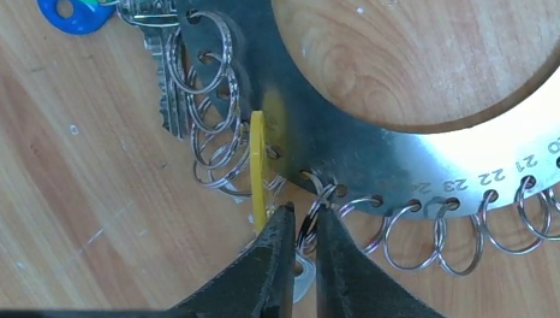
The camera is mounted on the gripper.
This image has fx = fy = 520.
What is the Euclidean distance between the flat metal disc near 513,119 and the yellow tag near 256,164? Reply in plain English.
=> Approximately 7.4 centimetres.
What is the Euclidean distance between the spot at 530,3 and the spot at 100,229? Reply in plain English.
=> Approximately 15.2 centimetres.
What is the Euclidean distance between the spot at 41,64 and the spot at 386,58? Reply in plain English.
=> Approximately 10.5 centimetres.
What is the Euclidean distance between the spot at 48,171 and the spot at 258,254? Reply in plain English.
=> Approximately 10.1 centimetres.
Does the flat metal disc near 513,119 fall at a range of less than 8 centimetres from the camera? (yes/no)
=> No
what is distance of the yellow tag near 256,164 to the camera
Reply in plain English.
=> Maybe 14.6 centimetres.
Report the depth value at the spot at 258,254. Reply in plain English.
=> I'd say 10.6 centimetres.
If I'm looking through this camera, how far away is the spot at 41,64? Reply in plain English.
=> Close to 16.4 centimetres.
